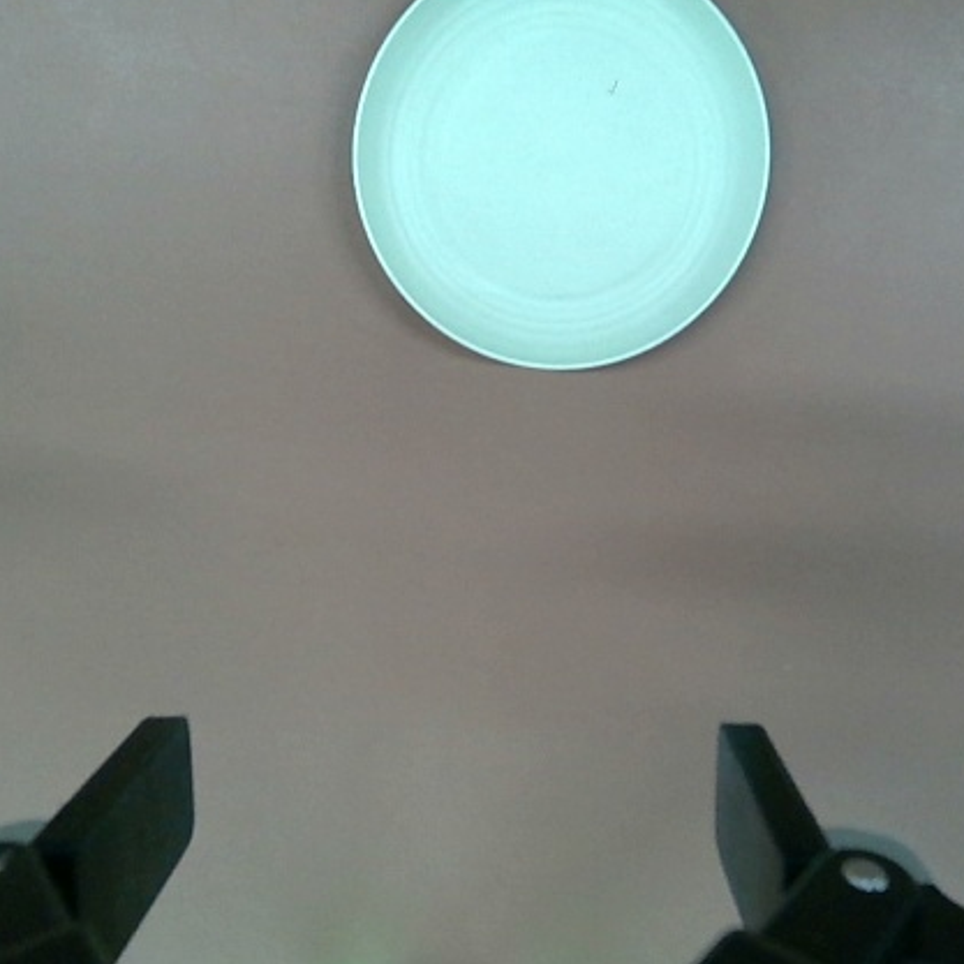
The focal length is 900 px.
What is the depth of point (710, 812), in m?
0.614
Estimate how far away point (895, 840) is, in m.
0.620
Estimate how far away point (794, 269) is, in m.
0.522
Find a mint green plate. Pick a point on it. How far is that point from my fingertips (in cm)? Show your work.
Where the fingertips would meet: at (462, 743), depth ≈ 16.4 cm
Mint green plate: at (558, 149), depth ≈ 50.2 cm
Ahead = object depth - fingertip depth = 50.2 - 16.4 = 33.8 cm
Right of the fingertips ≈ 3.1 cm
Down from the fingertips ≈ -21.0 cm
Distance = sqrt(ahead^2 + right^2 + down^2) = sqrt(33.8^2 + 3.1^2 + (-21.0)^2) = 39.9 cm
